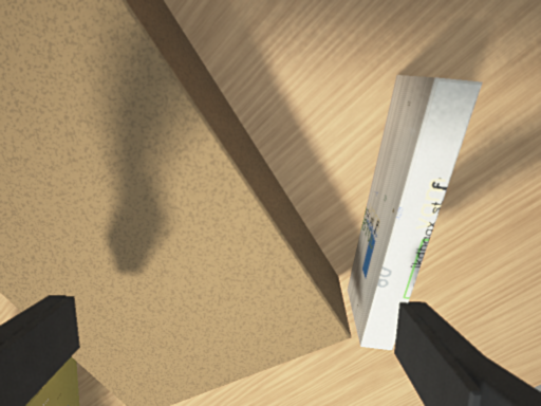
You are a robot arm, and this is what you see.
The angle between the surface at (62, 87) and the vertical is 90°.
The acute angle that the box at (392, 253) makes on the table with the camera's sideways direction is 85°.
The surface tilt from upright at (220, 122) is 0°.
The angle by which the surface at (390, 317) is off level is 0°.
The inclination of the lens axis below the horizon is 66°.
